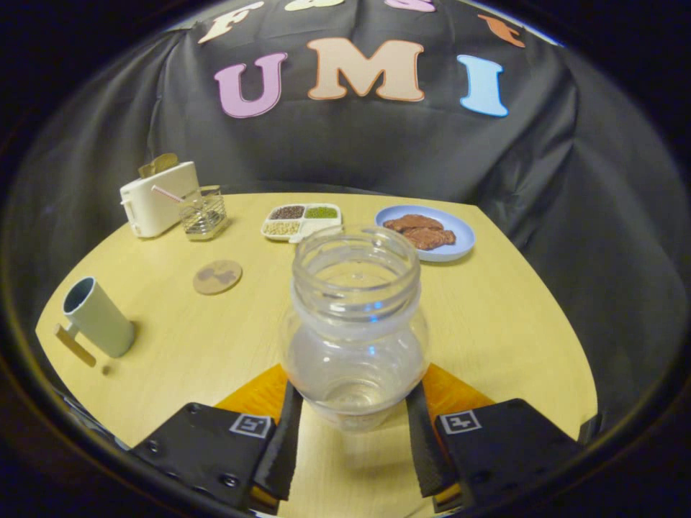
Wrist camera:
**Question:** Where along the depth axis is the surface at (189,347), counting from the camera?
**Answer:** 23.1 centimetres from the camera.

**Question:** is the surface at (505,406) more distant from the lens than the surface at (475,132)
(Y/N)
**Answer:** N

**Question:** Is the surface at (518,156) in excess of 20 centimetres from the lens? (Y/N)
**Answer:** Y

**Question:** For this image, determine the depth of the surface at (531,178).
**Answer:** Around 54.8 centimetres.

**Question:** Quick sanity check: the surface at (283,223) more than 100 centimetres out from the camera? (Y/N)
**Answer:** N

